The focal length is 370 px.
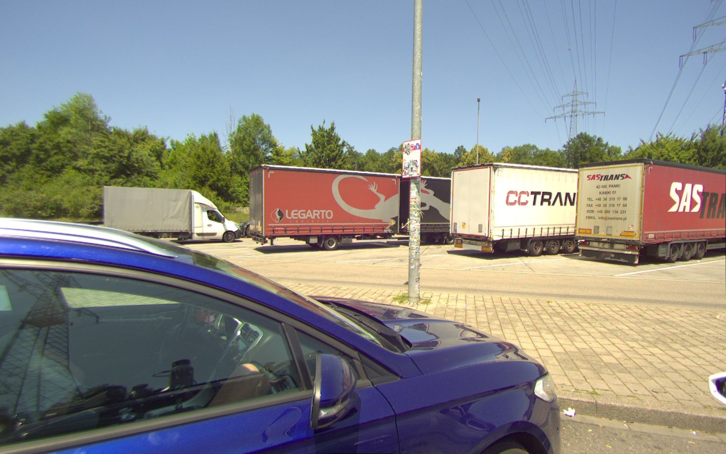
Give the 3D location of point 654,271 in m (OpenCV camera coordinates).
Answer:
(9.94, 1.37, 12.82)

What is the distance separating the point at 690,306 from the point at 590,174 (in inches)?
432

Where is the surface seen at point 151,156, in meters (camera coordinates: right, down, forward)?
(-23.05, -7.51, 39.97)

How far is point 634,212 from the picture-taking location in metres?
14.0

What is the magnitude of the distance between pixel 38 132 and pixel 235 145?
20.2 metres

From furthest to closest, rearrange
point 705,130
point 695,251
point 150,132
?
point 150,132 > point 705,130 > point 695,251

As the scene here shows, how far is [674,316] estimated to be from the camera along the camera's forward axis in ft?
18.5

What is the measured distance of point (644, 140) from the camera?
39.0 metres

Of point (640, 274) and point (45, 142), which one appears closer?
point (640, 274)

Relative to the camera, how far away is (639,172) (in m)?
14.3

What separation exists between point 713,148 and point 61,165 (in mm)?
70437

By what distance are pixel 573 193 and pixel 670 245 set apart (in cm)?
467

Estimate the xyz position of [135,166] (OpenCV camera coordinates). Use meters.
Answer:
(-23.03, -6.10, 37.20)

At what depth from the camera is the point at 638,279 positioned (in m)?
10.7

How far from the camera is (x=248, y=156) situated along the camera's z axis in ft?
136

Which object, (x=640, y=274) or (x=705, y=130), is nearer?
(x=640, y=274)

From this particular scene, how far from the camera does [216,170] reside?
122ft

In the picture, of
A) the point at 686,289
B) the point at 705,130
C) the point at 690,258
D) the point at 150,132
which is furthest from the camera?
the point at 150,132

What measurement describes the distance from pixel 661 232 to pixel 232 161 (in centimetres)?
4162

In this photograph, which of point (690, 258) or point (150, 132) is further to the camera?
point (150, 132)

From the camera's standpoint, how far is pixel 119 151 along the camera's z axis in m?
35.6

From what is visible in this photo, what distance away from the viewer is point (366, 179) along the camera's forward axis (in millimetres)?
20071

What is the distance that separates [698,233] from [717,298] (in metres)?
12.3
